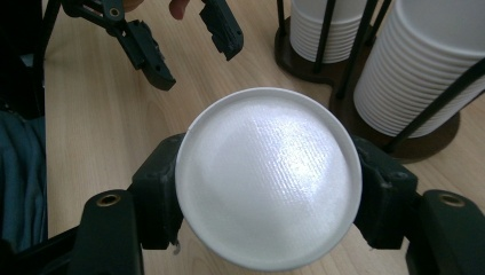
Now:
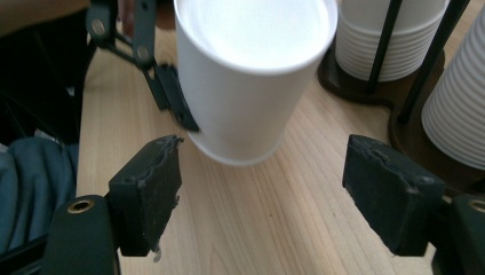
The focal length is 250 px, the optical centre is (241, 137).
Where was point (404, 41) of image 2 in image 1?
[341, 30]
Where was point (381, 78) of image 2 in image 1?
[324, 60]
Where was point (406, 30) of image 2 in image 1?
[342, 21]
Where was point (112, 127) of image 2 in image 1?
[79, 101]
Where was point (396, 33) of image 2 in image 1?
[334, 23]
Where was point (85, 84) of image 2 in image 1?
[45, 57]
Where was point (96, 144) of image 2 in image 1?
[64, 117]
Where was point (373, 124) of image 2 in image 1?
[318, 99]
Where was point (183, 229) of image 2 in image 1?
hidden
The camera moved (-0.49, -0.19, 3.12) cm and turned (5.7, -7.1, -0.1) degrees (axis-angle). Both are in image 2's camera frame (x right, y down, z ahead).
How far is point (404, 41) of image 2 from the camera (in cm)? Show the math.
Match in image 1: (341, 30)
Lens distortion: small
With the camera's turn undone = (341, 30) rotated by (-5.7, 7.1, 0.1) degrees = (375, 53)
Disparity in x = 375 − 404 = -29 px
Pixels from centre = 375 − 241 = 134 px
Depth = (focal length × move right − pixels from centre × move ahead) ÷ disparity = (250 × (-0.49) − 134 × 3.12) ÷ (-29) = (-122.5 − 418.08) ÷ (-29) = -540.58 ÷ (-29) = 18.6 cm
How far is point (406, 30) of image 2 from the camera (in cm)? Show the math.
Match in image 1: (342, 21)
Lens distortion: small
With the camera's turn undone = (342, 21) rotated by (-5.7, 7.1, 0.1) degrees = (375, 44)
Disparity in x = 375 − 406 = -31 px
Pixels from centre = 375 − 241 = 134 px
Depth = (focal length × move right − pixels from centre × move ahead) ÷ disparity = (250 × (-0.49) − 134 × 3.12) ÷ (-31) = (-122.5 − 418.08) ÷ (-31) = -540.58 ÷ (-31) = 17.4 cm
